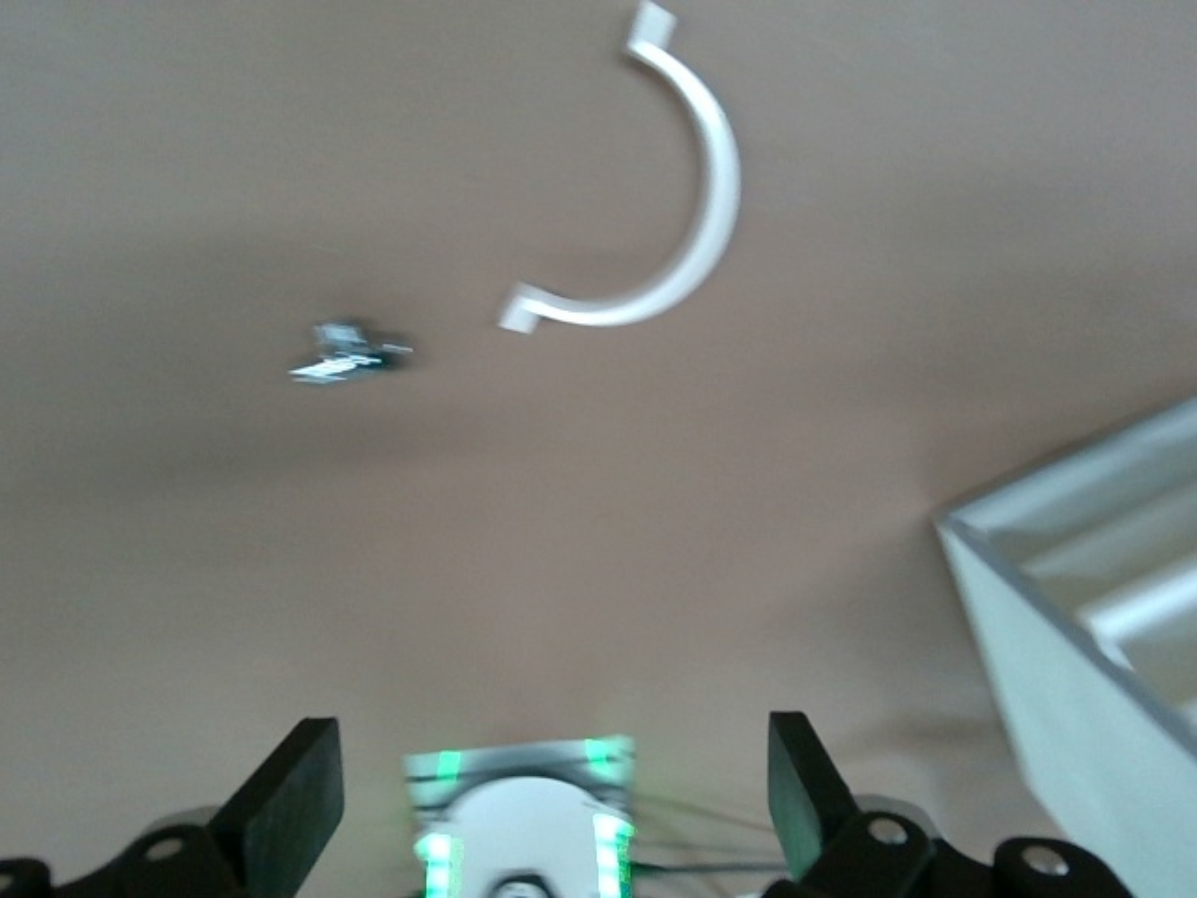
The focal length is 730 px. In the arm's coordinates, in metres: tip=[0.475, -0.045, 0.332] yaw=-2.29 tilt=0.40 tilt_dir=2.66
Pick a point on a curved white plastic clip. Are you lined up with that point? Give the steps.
Curved white plastic clip: at (530, 304)
Where the gripper would land: (534, 318)
Offset right in the image ≈ -0.001 m
Offset up in the image ≈ 0.012 m
Image right, in the arm's axes = (cos(yaw), sin(yaw)) = (cos(-2.29), sin(-2.29)) = (-0.659, -0.752)
Image up, in the arm's axes = (-sin(yaw), cos(yaw)) = (0.752, -0.659)
Move = offset right · image right + offset up · image up = -0.001 · (-0.659, -0.752) + 0.012 · (0.752, -0.659) = (0.010, -0.007) m
Goal = tip + move = (0.475, -0.045) + (0.010, -0.007) = (0.485, -0.052) m
Distance to move = √(0.010² + (-0.007)²) = 0.012 m
Lined up (within 0.02 m)? 0.012 < 0.02, so yes
